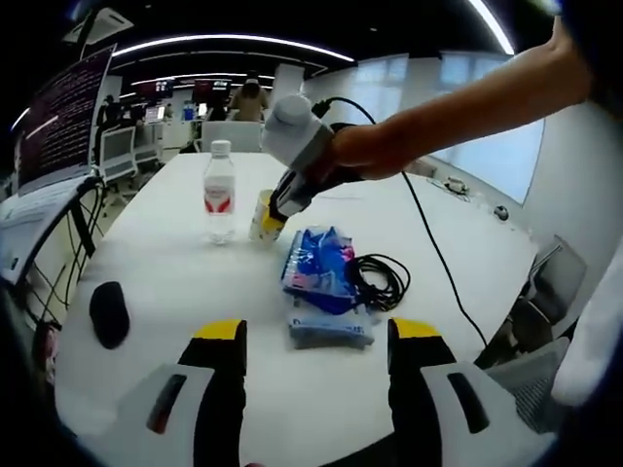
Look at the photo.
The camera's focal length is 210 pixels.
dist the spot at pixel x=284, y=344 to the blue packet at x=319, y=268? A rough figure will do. 0.12 m
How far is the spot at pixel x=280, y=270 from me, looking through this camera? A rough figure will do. 0.31 m
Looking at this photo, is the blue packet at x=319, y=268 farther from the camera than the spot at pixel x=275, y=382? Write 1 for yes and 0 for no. 1
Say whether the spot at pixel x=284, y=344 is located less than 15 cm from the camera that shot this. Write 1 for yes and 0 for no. 0
